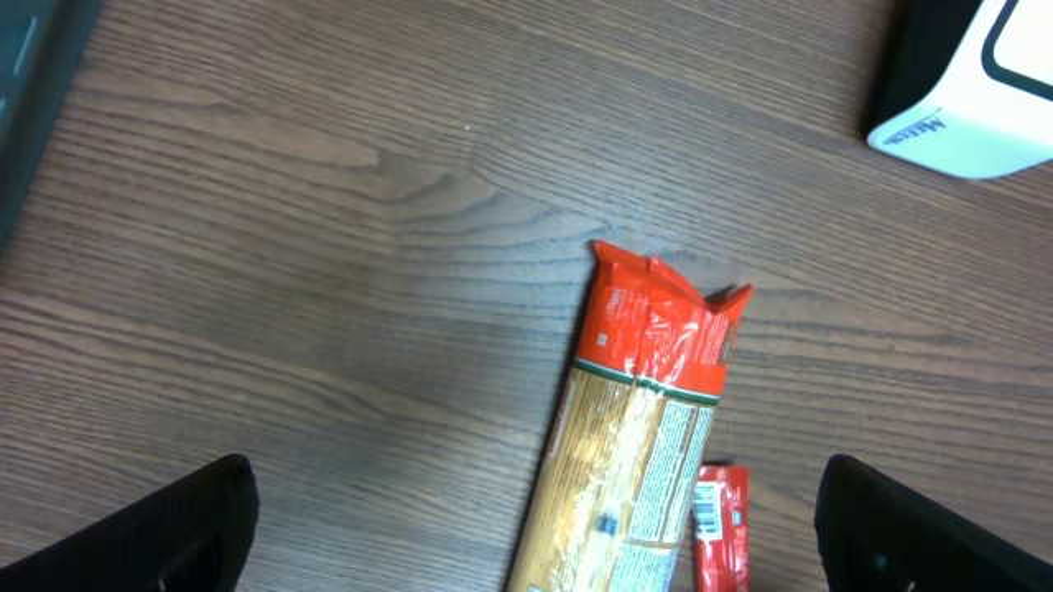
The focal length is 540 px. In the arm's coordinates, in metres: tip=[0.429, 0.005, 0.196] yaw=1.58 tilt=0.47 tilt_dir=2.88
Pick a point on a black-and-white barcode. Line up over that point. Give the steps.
Black-and-white barcode: pixel (708, 490)
Spot straight below the gripper: (475, 357)
Gap right in the image ≈ 0.135 m
Gap up in the image ≈ -0.078 m
Image right, in the arm's axes = (cos(yaw), sin(yaw)) = (cos(1.58), sin(1.58)) = (-0.009, 1.000)
Image up, in the arm's axes = (-sin(yaw), cos(yaw)) = (-1.000, -0.009)
Move = gap right × image right + gap up × image up = 0.135 × (-0.009, 1.000) + (-0.078) × (-1.000, -0.009) = (0.077, 0.136) m
New position = tip + move = (0.429, 0.005) + (0.077, 0.136) = (0.506, 0.141) m
Length of the move = √(0.077² + 0.136²) = 0.156 m
Already lined up (within 0.02 m)? 0.156 ≥ 0.02, so no
